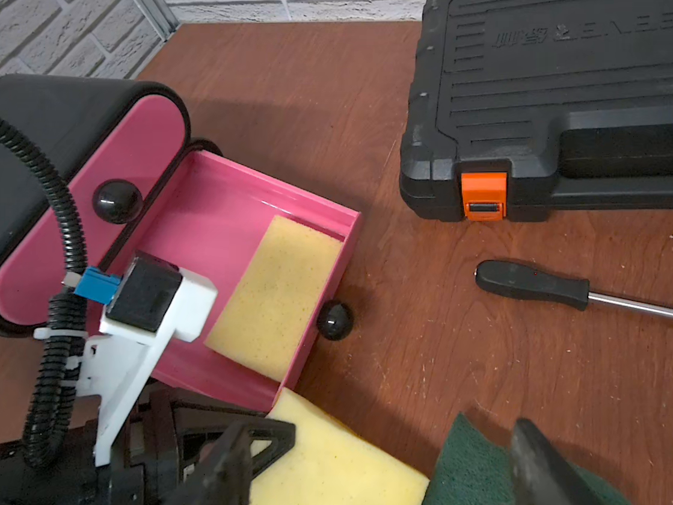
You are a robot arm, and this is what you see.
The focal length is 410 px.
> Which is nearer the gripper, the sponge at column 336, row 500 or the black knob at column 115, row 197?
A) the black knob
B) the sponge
B
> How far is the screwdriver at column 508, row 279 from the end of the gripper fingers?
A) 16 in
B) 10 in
B
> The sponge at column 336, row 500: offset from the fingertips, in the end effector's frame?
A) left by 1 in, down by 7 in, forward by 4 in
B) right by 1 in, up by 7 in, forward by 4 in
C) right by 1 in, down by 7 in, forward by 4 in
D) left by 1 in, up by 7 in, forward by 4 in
A
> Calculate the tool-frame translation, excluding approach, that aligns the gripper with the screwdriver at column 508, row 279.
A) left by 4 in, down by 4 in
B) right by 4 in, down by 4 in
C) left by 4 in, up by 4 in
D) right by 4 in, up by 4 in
B
